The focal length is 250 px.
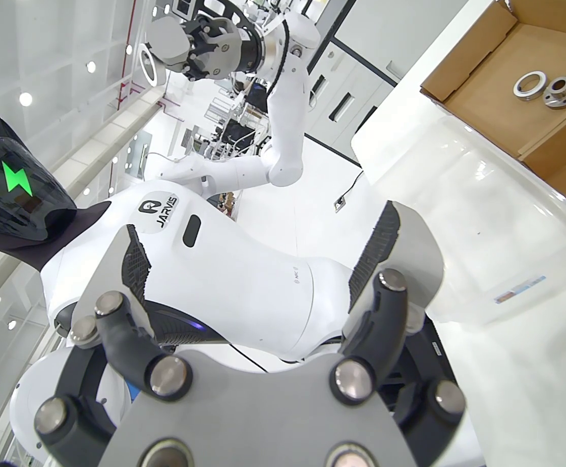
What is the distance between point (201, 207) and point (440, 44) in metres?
0.777

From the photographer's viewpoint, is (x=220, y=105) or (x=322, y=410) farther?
(x=220, y=105)

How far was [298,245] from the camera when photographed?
2.538 meters

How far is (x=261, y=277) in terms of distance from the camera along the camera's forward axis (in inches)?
17.88

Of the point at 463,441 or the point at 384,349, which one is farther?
the point at 463,441

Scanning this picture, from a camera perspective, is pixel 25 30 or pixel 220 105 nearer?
pixel 25 30

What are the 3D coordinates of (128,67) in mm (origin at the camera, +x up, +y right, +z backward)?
(3057, -2895, -3990)

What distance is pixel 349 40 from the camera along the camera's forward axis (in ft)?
2.607

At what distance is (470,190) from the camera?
0.441 meters

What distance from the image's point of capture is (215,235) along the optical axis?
429 millimetres

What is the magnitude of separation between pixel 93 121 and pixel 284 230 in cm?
398.8

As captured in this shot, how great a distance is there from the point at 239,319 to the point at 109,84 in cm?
538.2

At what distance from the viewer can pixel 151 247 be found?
1.113ft

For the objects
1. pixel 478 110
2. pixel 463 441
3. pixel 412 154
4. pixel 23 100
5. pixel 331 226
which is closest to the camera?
pixel 463 441

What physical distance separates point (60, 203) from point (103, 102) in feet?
16.381

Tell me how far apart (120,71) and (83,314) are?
580.0 centimetres

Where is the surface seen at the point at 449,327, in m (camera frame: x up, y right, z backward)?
(-0.149, 0.262, -0.407)

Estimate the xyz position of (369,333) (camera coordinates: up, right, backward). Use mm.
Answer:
(-27, 22, -68)

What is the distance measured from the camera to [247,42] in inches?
12.45

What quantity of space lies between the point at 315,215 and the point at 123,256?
2.349 m

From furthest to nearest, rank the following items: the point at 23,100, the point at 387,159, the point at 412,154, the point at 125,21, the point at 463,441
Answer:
the point at 125,21 > the point at 23,100 > the point at 387,159 > the point at 412,154 > the point at 463,441

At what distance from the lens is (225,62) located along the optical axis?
0.318 m

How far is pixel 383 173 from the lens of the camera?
0.684m
